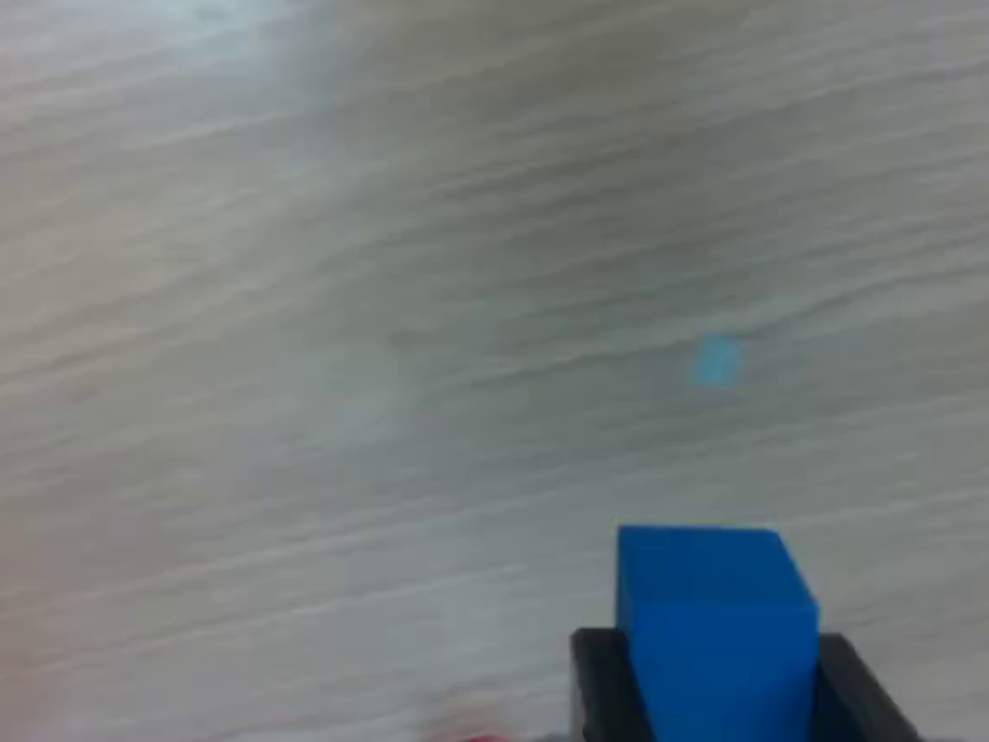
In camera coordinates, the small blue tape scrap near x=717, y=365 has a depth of 0.295 m.
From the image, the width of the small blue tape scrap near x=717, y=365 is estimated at 0.013 m.
